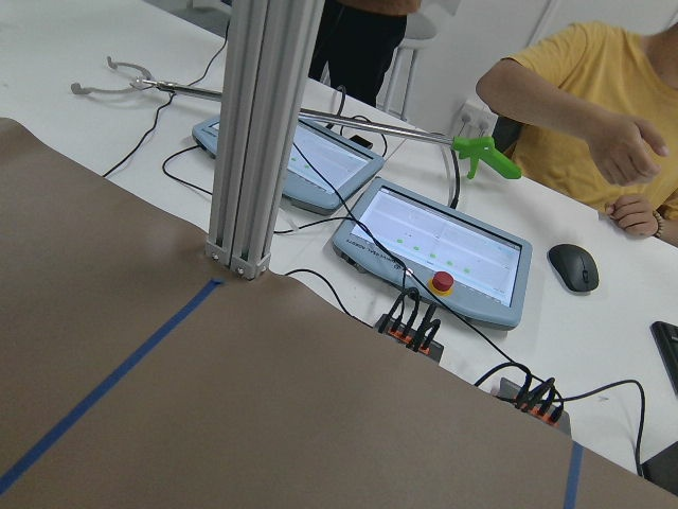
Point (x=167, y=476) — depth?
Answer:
37.5 cm
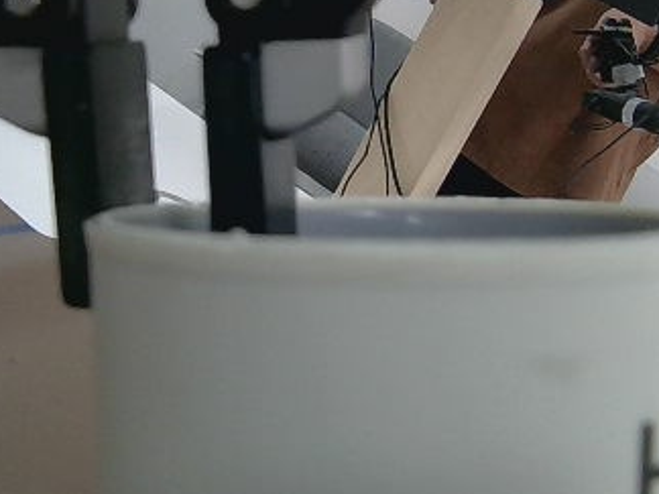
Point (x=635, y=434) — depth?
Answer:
12.6 cm
